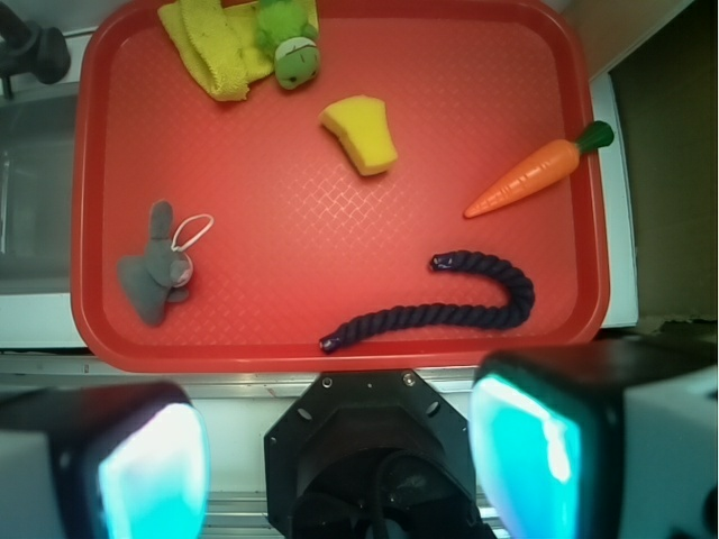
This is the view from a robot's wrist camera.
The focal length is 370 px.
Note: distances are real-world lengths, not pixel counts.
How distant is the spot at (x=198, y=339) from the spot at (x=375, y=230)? around 6.6 inches
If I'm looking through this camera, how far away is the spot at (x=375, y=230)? around 11.8 inches
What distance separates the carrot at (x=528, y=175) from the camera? around 11.4 inches
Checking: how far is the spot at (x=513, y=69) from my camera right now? around 12.2 inches
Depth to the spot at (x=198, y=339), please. around 11.6 inches
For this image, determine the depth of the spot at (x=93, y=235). around 11.4 inches
